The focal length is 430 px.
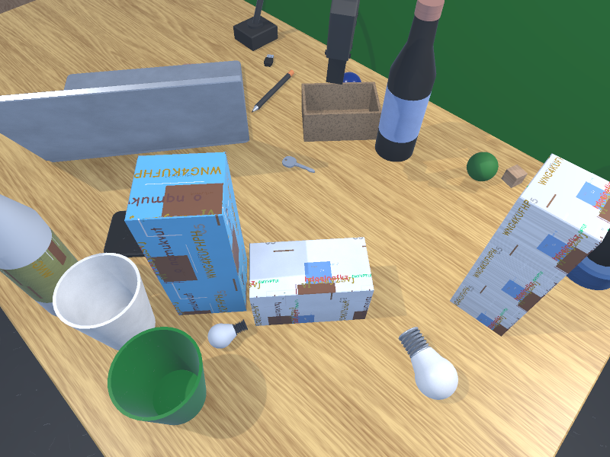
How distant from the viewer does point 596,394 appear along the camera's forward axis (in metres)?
1.07

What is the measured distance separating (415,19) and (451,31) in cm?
46.3

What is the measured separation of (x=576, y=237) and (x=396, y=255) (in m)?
0.24

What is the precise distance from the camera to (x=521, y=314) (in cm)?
44.6

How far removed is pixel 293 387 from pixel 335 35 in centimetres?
35.6

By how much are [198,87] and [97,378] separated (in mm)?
342

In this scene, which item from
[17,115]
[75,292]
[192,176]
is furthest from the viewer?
[17,115]

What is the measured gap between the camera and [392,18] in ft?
3.18

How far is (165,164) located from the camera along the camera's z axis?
38.4 cm

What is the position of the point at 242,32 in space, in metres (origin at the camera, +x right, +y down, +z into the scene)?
(-0.118, -0.370, 0.803)

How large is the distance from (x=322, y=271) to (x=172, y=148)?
34.6cm

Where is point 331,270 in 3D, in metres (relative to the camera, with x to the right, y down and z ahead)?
(0.028, 0.045, 0.456)

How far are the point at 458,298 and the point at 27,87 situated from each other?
30.86 inches

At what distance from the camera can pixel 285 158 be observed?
651 millimetres

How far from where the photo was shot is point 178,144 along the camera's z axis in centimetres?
64.4

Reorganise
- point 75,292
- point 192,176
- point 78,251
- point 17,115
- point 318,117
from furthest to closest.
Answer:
point 318,117, point 78,251, point 17,115, point 75,292, point 192,176

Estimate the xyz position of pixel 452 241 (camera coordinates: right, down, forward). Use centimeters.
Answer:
(19.8, 1.7, 57.2)

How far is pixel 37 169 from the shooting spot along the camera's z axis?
2.092 feet

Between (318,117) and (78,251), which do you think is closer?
(78,251)

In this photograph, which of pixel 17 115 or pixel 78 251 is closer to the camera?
pixel 17 115

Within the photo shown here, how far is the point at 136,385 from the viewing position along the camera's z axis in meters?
0.42

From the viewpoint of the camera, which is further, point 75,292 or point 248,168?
point 248,168

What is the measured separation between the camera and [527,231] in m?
0.37
